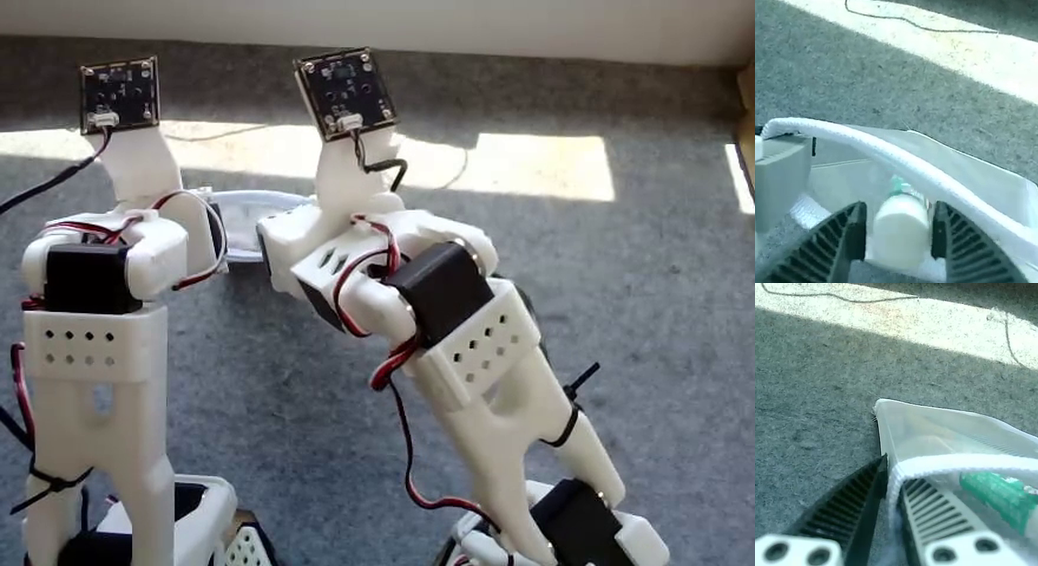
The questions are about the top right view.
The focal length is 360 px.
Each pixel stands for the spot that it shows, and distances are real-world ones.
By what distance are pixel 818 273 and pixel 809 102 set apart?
0.332 metres

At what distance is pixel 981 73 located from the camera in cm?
37.3

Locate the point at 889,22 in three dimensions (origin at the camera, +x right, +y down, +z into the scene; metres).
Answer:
(-0.009, -0.141, 0.427)

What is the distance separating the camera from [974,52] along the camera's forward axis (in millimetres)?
385

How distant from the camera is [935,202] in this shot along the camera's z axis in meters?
0.132

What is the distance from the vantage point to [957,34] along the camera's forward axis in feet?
1.307

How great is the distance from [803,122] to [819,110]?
0.256 metres

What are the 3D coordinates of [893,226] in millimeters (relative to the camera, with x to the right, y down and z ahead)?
(-1, 29, 123)

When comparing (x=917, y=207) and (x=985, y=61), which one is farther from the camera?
(x=985, y=61)

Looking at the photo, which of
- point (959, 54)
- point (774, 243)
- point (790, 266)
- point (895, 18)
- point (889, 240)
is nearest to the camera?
point (790, 266)

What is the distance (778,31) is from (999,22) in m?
0.272

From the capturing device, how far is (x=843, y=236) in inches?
4.25

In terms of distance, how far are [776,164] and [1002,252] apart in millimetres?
75

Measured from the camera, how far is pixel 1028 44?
0.374m

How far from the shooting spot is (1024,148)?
0.331 m

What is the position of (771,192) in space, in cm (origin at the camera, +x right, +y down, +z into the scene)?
(-4.0, 1.7, 11.5)

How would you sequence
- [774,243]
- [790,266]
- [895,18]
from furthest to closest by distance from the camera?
[895,18] → [774,243] → [790,266]

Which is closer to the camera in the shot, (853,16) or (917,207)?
(917,207)

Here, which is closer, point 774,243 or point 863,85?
point 774,243

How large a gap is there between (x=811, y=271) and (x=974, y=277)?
0.137ft

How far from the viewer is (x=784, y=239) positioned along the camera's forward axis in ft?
1.138

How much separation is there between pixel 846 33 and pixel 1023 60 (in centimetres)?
20.8

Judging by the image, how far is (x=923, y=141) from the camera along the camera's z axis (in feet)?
1.140
